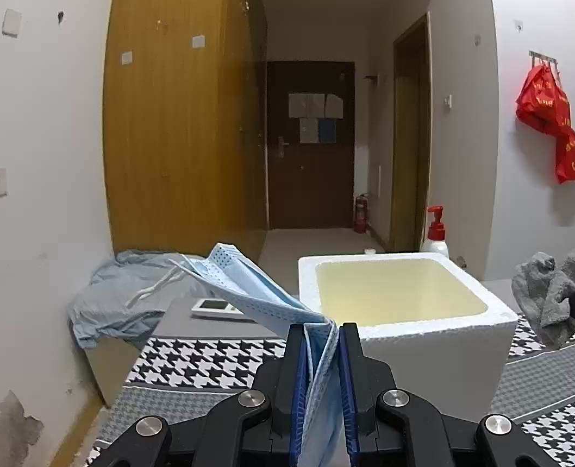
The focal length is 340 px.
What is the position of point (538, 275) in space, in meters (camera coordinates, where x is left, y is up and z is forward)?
(-0.163, -0.026, 0.172)

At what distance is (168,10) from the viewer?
1.243 metres

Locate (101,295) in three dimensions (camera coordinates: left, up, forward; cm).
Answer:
(75.2, -23.8, 118.2)

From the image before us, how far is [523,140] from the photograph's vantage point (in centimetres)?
126.6

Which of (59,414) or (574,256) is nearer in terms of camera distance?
(574,256)

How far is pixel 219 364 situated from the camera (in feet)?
1.450

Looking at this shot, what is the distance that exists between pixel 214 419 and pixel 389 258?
329mm

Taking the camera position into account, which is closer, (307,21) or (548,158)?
(548,158)

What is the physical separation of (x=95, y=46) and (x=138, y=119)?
17.38 inches

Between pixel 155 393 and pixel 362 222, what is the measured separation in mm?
3671

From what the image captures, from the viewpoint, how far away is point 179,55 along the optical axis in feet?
4.284

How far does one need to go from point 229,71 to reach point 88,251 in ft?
3.630

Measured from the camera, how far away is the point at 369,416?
0.218ft

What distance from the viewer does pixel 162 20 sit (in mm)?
1256

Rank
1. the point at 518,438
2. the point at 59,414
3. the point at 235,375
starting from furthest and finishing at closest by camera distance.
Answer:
1. the point at 59,414
2. the point at 235,375
3. the point at 518,438

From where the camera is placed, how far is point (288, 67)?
3650mm

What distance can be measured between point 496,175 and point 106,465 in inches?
65.15

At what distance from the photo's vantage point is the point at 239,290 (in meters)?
0.139

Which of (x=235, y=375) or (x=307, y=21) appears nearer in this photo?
(x=235, y=375)

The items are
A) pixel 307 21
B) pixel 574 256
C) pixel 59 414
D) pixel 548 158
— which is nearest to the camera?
pixel 574 256

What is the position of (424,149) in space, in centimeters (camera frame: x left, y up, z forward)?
(-100.8, 64.3, 230.0)

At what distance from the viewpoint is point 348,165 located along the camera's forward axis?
394.1cm

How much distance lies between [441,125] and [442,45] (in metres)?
0.542
